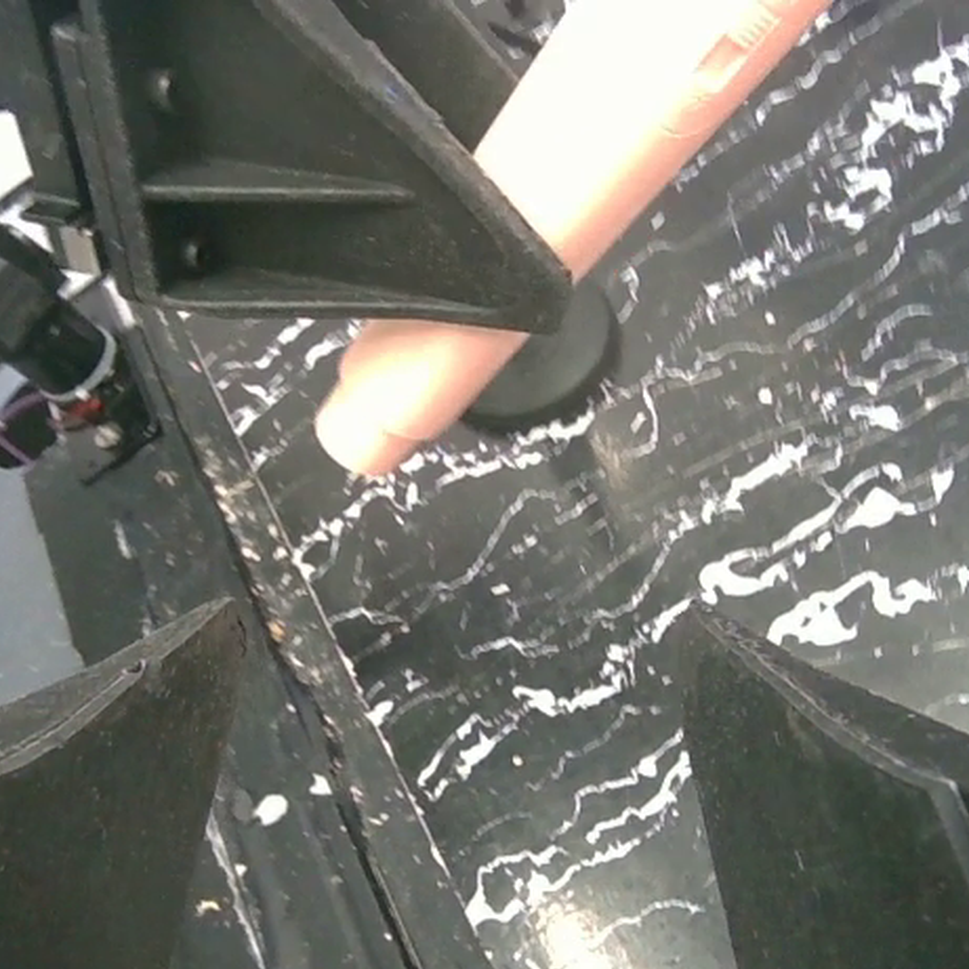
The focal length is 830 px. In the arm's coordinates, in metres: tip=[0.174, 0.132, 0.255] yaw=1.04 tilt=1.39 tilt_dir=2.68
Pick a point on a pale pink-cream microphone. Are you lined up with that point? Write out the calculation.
Pale pink-cream microphone: pixel (633, 83)
Where the gripper would land if lowered straight down: (660, 824)
Gap right in the picture: about 0.048 m (measured parallel to the ground, though from here the point appears left of the landing spot)
Gap up in the picture: about 0.074 m
Picture right, in the arm's axes = (cos(yaw), sin(yaw)) = (cos(1.04), sin(1.04)) = (0.506, 0.862)
Picture up, in the arm's axes = (-sin(yaw), cos(yaw)) = (-0.862, 0.506)
Move = gap right * picture right + gap up * picture up = 0.048 * (0.506, 0.862) + 0.074 * (-0.862, 0.506) = (-0.039, 0.079) m
Goal = tip + move = (0.174, 0.132) + (-0.039, 0.079) = (0.135, 0.211) m
Length of the move = sqrt((-0.039)^2 + 0.079^2) = 0.088 m
Lined up (within 0.02 m)? 0.088 >= 0.02, so no
